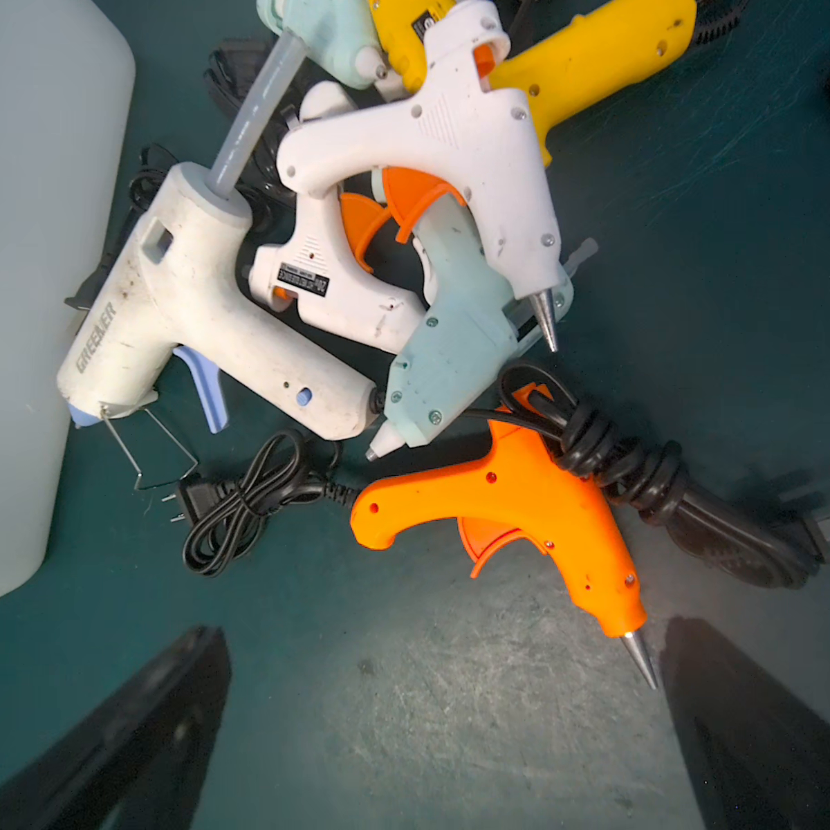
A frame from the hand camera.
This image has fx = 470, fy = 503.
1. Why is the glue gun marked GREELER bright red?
It isn't red; the glue gun with that lettering is off-white with a blue trigger.
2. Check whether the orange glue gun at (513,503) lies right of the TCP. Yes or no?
yes
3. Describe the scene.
Several glue guns in white, pale blue-green, yellow and orange lie piled on a dark green surface, with black power cords among them. A large pale, rounded object stands at the left edge. Two dark gripper fingers reach in from the bottom corners.
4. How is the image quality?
Fairly clear, with blurry gripper fingers and some glare on the surface.
